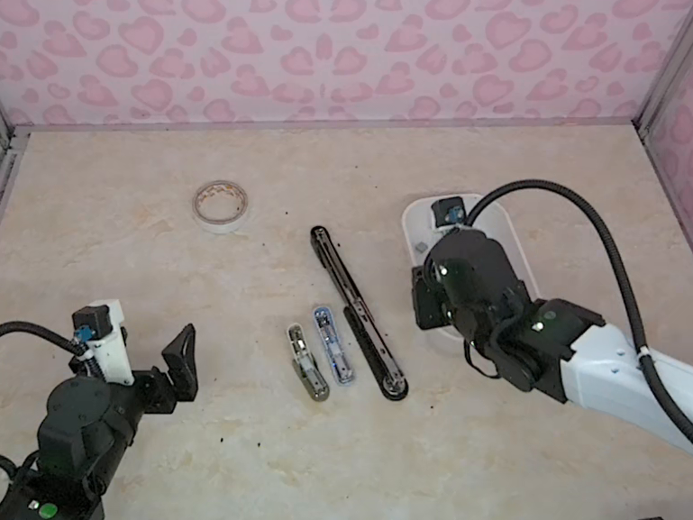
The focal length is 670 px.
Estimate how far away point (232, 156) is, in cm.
119.4
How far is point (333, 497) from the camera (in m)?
0.83
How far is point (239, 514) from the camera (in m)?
0.82
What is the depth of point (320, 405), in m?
0.91
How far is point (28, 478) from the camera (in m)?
0.64
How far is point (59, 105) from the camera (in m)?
1.24
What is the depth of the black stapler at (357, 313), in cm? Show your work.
Actual size ≈ 28.8 cm
Opposite edges: (313, 226), (401, 400)
Size in the image = √((401 − 313)² + (400 − 226)²) = 195 px
Distance from the camera = focal length × actual size / size in the image = 670 × 28.8 / 195 = 99.0 cm
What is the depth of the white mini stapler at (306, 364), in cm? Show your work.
Actual size ≈ 11.3 cm
Opposite edges: (287, 326), (325, 401)
Size in the image = √((325 − 287)² + (401 − 326)²) = 84 px
Distance from the camera = focal length × actual size / size in the image = 670 × 11.3 / 84 = 90.1 cm
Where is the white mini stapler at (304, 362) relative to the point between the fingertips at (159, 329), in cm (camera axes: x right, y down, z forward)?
17.9, 6.6, 9.6
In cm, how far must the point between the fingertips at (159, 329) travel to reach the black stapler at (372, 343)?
30.0
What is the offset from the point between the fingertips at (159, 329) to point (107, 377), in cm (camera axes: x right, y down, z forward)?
-3.9, 3.3, -8.9
